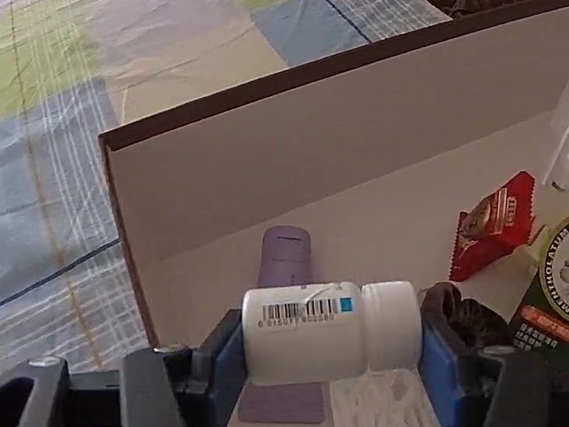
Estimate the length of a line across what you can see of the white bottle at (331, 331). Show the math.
Actual size ~ 2.5 cm
Endpoints: (328, 283), (336, 380)
Size in the image = sqrt((336 - 328)**2 + (380 - 283)**2) = 97 px
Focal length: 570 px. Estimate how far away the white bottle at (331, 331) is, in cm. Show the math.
Distance from the camera = focal length * actual size / size in the image = 570 * 2.5 / 97 = 14.7 cm
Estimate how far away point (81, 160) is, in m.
0.399
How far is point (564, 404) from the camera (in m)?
0.088
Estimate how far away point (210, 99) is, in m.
0.275
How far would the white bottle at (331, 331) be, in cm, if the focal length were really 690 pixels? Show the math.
Distance from the camera = focal length * actual size / size in the image = 690 * 2.5 / 97 = 17.8 cm
